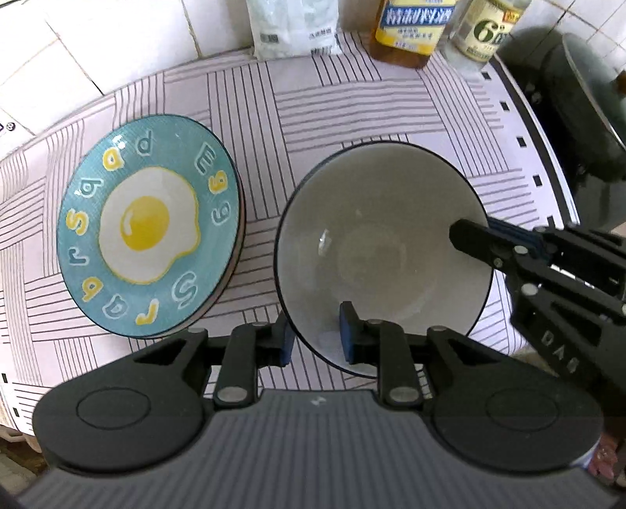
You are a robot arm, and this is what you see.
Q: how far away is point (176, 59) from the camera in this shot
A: Approximately 282 millimeters.
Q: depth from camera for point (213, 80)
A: Approximately 285 millimeters.
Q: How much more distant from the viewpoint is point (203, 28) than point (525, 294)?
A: Approximately 168 millimeters.
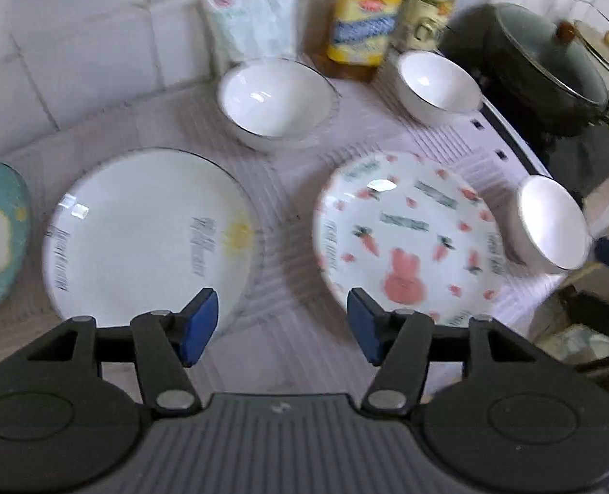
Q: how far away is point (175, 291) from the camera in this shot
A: Approximately 283 millimeters.
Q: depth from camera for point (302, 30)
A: Approximately 413 millimeters.
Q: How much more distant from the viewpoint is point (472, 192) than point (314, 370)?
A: Approximately 62 millimeters.
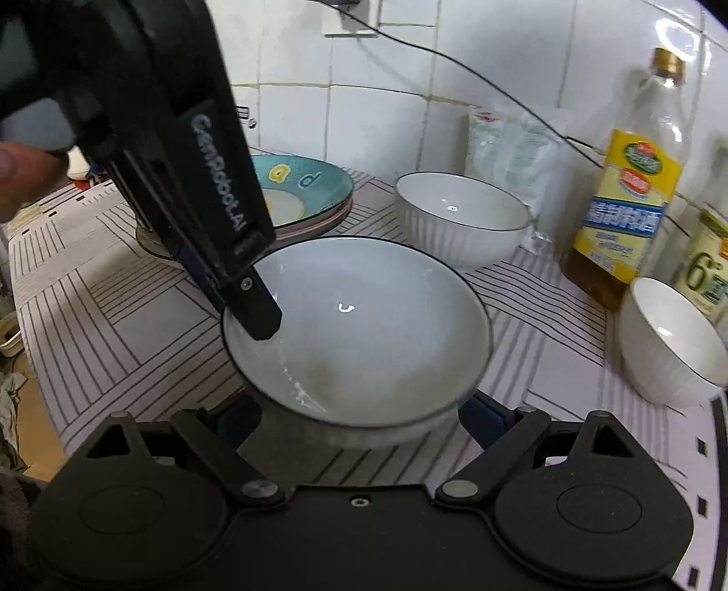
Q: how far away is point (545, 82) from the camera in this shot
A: Approximately 247 millimeters.
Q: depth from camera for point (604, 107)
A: Approximately 224 millimeters.
